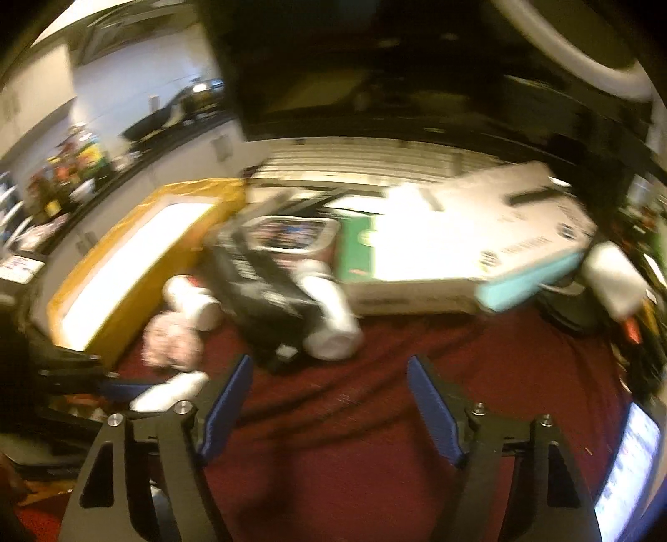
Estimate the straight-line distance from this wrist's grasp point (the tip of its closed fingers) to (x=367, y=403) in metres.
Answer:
0.05

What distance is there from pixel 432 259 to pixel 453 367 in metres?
0.08

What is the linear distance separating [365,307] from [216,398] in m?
0.14

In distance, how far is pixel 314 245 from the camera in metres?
0.22

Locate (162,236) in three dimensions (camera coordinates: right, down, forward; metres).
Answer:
(-0.259, -0.080, 0.334)

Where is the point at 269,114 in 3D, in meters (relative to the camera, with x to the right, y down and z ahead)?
(-0.105, -0.310, 0.373)

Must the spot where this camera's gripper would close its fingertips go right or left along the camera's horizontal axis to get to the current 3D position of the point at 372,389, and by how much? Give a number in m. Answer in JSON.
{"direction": "right", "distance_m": 0.028}

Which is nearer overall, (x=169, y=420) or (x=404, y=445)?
(x=169, y=420)

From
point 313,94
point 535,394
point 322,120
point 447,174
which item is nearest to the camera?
point 535,394

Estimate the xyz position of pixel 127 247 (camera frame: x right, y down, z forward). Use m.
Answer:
(-0.347, -0.069, 0.339)

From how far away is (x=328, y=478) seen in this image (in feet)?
0.41

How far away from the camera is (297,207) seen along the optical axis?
28.1 centimetres

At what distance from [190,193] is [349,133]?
0.28 metres

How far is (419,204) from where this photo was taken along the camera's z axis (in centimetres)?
25.0

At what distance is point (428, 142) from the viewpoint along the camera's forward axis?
321 mm

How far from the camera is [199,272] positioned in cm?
26.7

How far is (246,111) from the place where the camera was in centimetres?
38.1

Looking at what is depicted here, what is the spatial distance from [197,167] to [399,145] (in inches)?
40.57

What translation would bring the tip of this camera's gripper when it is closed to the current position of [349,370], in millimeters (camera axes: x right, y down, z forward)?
(13, 21, 44)

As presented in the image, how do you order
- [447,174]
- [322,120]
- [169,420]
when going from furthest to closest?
[322,120] → [447,174] → [169,420]

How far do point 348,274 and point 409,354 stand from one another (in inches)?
2.83

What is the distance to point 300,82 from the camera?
307 millimetres

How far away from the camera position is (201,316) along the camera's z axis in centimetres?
19.3

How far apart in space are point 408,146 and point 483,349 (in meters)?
0.30

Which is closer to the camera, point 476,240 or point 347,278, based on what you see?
point 347,278

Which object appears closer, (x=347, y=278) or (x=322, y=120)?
(x=347, y=278)

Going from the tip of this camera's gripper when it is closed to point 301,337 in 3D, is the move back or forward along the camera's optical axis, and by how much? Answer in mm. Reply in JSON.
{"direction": "forward", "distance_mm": 35}
